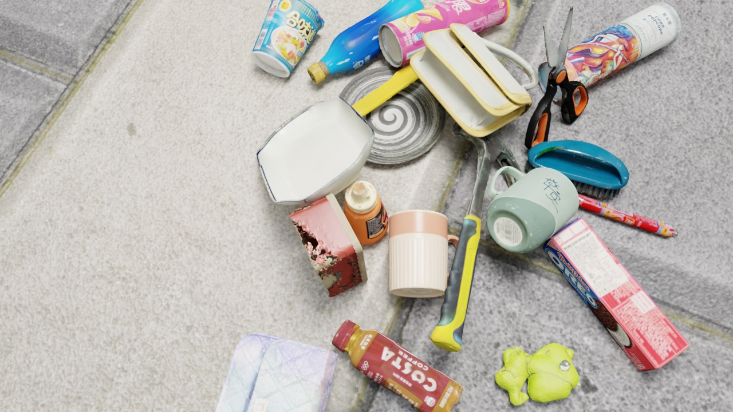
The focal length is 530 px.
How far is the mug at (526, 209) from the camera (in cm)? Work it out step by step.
Opposite edges: (487, 209), (578, 209)
Physical size ~ 12.1 cm
Apparent size = 578 - 487 = 91 px
Depth = focal length * physical size / apparent size = 530 * 12.1 / 91 = 70.5 cm
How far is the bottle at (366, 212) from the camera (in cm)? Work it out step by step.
Opposite edges: (351, 184), (379, 240)
Physical size ~ 8.5 cm
Apparent size = sqrt((379 - 351)**2 + (240 - 184)**2) = 63 px
Depth = focal length * physical size / apparent size = 530 * 8.5 / 63 = 71.5 cm
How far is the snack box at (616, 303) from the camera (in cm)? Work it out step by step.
Opposite edges: (561, 229), (668, 362)
Physical size ~ 22.8 cm
Apparent size = sqrt((668 - 561)**2 + (362 - 229)**2) = 171 px
Depth = focal length * physical size / apparent size = 530 * 22.8 / 171 = 70.7 cm
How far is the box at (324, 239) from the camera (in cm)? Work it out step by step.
Opposite edges: (312, 203), (352, 287)
Physical size ~ 12.2 cm
Apparent size = sqrt((352 - 312)**2 + (287 - 203)**2) = 93 px
Depth = focal length * physical size / apparent size = 530 * 12.2 / 93 = 69.5 cm
